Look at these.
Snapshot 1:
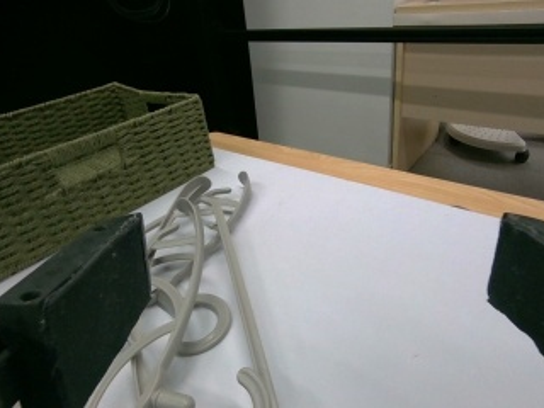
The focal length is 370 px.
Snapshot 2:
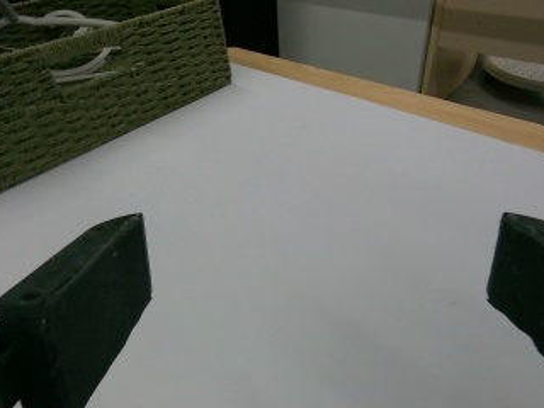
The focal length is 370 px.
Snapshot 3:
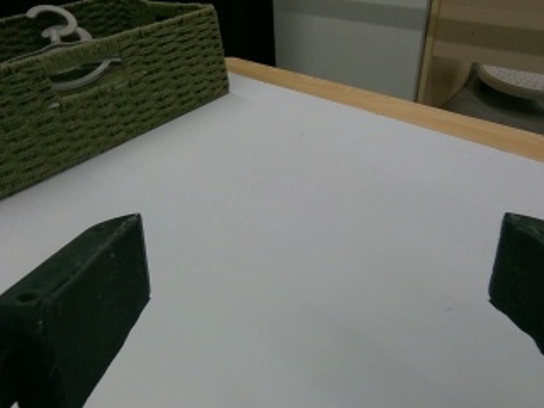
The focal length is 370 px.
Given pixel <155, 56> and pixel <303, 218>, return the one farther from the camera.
pixel <155, 56>
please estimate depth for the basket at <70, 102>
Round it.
41 cm
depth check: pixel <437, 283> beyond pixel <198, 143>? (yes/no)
no
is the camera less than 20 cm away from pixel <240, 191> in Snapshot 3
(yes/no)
no
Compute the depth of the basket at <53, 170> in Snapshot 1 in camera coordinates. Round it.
44 cm
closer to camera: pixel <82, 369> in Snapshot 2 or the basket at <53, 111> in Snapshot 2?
pixel <82, 369> in Snapshot 2
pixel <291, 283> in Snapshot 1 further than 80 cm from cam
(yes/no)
no
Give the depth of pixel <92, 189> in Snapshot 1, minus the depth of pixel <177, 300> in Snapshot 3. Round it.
20 cm
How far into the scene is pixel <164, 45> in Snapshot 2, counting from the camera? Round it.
46 cm
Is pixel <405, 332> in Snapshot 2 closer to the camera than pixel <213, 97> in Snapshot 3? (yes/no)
yes
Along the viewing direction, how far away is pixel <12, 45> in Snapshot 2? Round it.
55 cm
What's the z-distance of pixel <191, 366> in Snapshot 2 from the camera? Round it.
23 cm
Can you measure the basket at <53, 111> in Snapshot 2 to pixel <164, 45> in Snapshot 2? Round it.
15 cm
